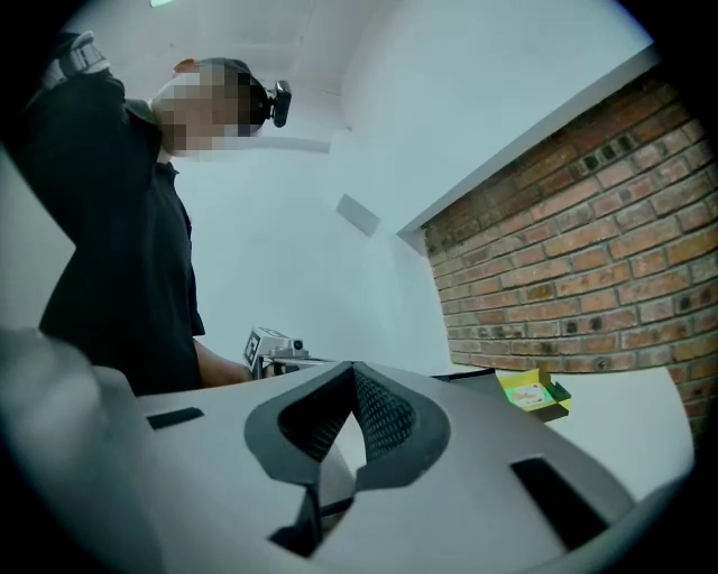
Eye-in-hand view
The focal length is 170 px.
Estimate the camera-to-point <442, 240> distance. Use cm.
71.4

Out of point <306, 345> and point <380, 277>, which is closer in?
point <306, 345>

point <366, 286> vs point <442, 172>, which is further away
point <366, 286>

